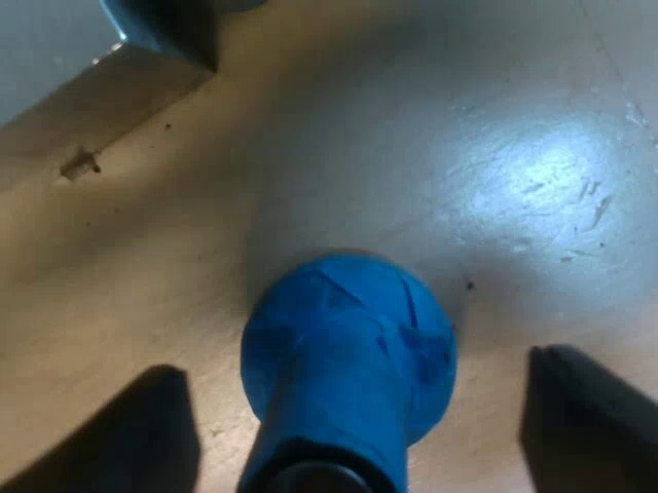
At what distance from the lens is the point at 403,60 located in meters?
0.14

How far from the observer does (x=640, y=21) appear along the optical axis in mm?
133

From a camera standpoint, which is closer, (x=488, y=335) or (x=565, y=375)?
(x=565, y=375)

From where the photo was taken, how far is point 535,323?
0.15 meters

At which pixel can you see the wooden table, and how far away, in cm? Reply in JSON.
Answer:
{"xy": [550, 169], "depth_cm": 14.1}

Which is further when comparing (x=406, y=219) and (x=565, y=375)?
(x=406, y=219)

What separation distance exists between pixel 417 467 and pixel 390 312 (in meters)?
0.05

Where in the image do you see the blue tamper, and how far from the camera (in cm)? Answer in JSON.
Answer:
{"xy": [351, 344], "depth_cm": 11.6}

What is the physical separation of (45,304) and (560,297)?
0.12 meters

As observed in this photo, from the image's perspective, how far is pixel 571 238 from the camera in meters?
0.14

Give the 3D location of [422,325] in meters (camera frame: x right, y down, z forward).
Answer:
(0.018, 0.013, 0.132)

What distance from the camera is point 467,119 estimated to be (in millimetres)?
139

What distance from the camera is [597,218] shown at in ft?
0.47

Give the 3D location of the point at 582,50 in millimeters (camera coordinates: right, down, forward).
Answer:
(53, -45, 135)

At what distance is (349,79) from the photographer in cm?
13.9

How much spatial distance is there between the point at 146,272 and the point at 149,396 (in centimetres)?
5.8

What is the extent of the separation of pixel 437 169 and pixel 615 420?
2.83 inches

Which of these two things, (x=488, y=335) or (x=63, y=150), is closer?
(x=63, y=150)

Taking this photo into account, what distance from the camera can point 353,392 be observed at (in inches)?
3.95
